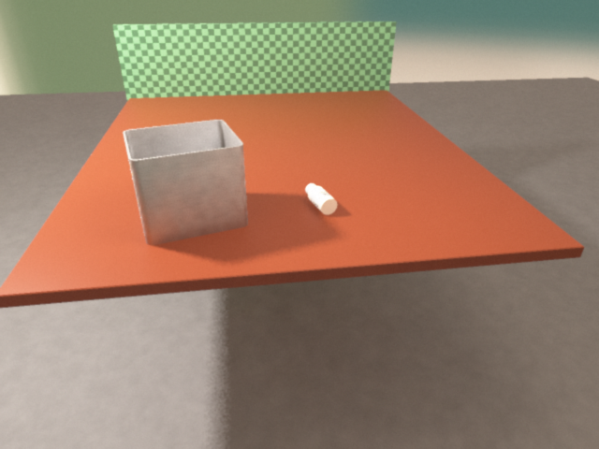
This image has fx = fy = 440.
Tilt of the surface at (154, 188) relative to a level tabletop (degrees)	90
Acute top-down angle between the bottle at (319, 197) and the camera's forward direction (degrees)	24
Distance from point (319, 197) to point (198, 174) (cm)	29.6
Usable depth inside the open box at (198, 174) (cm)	19.0
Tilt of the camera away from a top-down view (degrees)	59
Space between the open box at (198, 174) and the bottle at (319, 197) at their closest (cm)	16.8
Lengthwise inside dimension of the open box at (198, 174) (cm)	21.9
